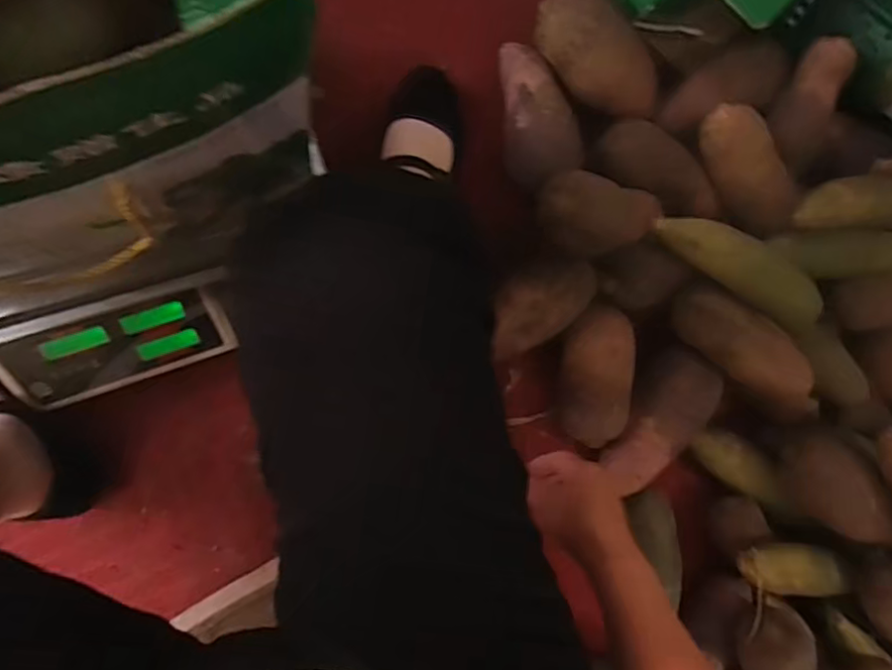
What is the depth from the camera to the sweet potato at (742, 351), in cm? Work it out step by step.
Opposite edges: (679, 293), (810, 395)
Real span parallel to the image plane ≈ 17.5 cm
Span in pixels = sqrt((810 - 679)^2 + (395 - 293)^2) = 166 px
Focal length ≈ 600 px
Depth = focal length * real span / span in pixels = 600 * 17.5 / 166 = 63.3 cm
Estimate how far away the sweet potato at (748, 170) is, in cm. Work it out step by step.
Opposite edges: (716, 107), (779, 232)
Real span parallel to the image plane ≈ 15.1 cm
Span in pixels = sqrt((779 - 716)^2 + (232 - 107)^2) = 140 px
Depth = focal length * real span / span in pixels = 600 * 15.1 / 140 = 64.7 cm
